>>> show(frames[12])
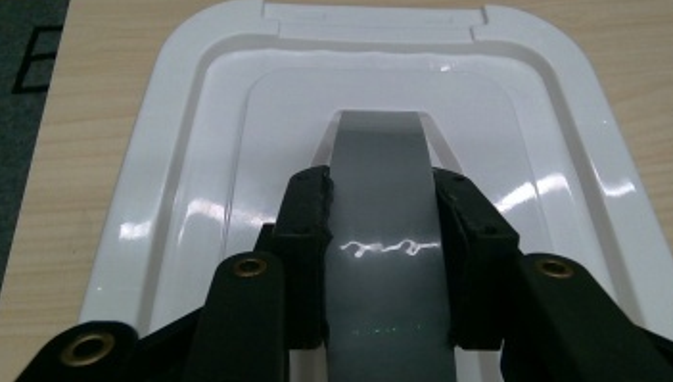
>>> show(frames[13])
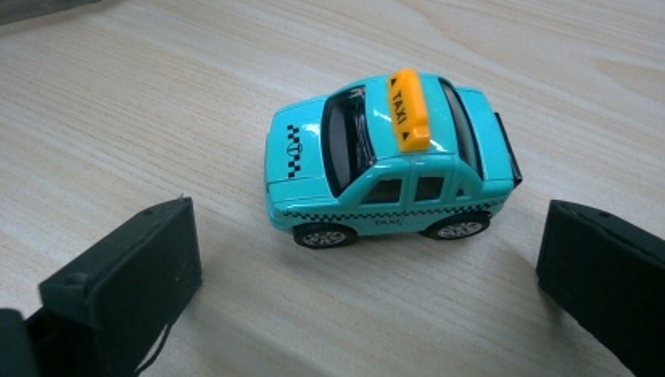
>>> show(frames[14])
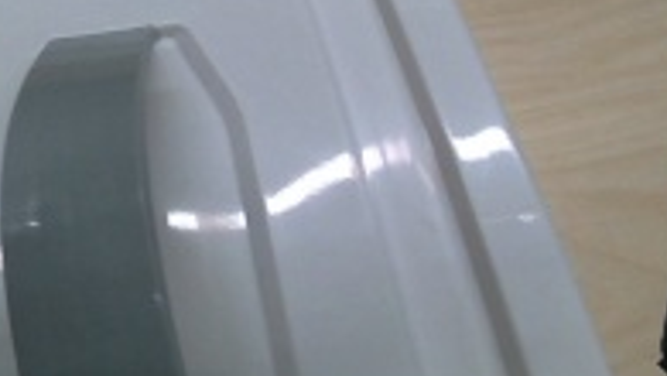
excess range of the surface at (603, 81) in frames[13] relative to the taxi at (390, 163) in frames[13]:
52 mm
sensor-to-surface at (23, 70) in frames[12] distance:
1103 mm
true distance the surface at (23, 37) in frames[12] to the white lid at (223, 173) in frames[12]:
1328 mm
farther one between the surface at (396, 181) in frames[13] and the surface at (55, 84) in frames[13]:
The surface at (55, 84) in frames[13]
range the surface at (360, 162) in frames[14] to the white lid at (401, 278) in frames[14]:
29 mm
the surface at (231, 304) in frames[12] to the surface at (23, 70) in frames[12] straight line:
1363 mm
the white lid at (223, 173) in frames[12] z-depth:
189 mm
